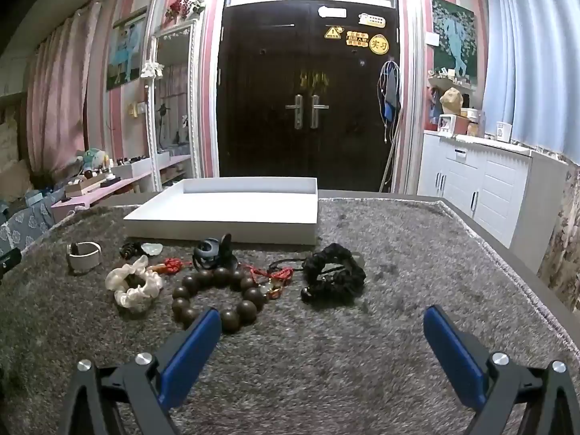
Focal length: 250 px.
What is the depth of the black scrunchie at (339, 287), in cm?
25.9
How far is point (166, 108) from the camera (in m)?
1.42
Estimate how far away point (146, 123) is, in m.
1.36
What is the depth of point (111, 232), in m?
0.35
